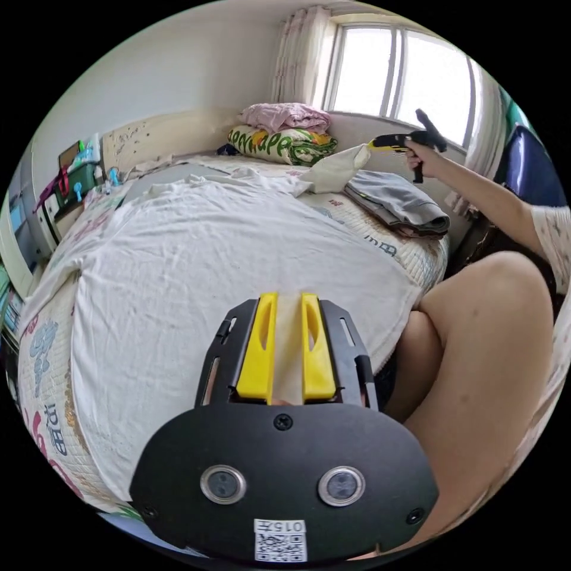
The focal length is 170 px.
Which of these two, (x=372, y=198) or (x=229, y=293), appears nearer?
(x=229, y=293)

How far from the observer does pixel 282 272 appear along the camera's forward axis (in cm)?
22.9

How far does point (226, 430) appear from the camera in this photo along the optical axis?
0.042 meters

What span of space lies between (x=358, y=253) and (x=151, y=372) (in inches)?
13.75

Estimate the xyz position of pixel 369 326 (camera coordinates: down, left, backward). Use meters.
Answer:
(0.045, -0.103, -0.196)

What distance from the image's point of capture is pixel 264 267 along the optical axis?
0.231 metres

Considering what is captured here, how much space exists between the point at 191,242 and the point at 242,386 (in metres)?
0.272

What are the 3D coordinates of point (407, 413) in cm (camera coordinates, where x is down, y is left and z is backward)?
(18.2, -17.7, -17.0)

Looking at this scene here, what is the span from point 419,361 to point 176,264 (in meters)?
0.379

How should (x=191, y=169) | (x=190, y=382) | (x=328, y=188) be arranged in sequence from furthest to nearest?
(x=191, y=169), (x=328, y=188), (x=190, y=382)

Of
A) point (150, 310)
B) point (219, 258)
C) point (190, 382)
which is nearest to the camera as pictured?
point (190, 382)

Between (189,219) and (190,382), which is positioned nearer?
(190,382)

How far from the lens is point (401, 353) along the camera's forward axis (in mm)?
195

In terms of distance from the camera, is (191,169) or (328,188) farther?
(191,169)

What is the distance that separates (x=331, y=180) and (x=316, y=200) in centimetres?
12.5

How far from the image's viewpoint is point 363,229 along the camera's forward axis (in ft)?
1.333

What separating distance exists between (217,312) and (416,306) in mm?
323

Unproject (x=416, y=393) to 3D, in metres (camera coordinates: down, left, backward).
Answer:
(0.147, -0.185, -0.170)

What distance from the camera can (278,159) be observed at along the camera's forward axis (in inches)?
42.29

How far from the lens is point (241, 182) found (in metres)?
0.473

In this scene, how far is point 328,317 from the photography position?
3.82 inches

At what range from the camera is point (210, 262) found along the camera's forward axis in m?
0.226

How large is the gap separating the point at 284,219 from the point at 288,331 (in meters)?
0.238
